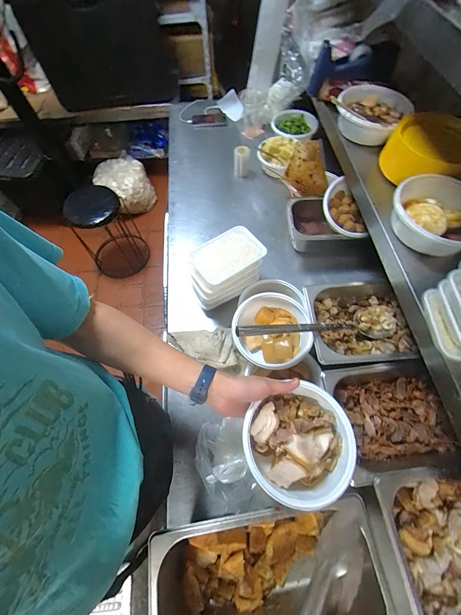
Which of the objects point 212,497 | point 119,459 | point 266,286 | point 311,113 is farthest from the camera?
point 311,113

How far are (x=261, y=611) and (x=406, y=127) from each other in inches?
39.18

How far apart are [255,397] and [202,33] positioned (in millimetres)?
2595

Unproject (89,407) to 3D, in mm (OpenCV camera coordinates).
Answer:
(-167, 119, 305)

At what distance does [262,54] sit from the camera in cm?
84.0

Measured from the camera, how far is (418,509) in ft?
1.528

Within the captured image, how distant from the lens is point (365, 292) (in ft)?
1.946

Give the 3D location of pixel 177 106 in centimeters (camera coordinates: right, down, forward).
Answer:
(-22.7, -86.2, 110.5)

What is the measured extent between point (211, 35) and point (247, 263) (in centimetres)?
224.3

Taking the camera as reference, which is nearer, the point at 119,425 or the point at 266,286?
the point at 119,425

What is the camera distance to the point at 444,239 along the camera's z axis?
0.424 meters

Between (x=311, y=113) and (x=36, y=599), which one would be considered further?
(x=311, y=113)

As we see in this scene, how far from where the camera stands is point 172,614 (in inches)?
15.81

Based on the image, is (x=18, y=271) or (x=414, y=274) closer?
(x=18, y=271)

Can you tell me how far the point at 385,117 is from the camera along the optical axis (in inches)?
25.89

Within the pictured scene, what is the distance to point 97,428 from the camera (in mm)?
316

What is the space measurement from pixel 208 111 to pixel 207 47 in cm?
135.6

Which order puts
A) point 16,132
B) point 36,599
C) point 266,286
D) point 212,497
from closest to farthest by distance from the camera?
point 36,599 → point 212,497 → point 266,286 → point 16,132

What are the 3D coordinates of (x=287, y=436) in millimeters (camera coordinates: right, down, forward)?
(87, 198, 396)

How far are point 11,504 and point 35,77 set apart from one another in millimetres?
2299

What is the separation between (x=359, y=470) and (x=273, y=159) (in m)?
0.950

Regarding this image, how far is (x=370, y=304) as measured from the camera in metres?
0.600

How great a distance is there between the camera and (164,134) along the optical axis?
1.856 metres
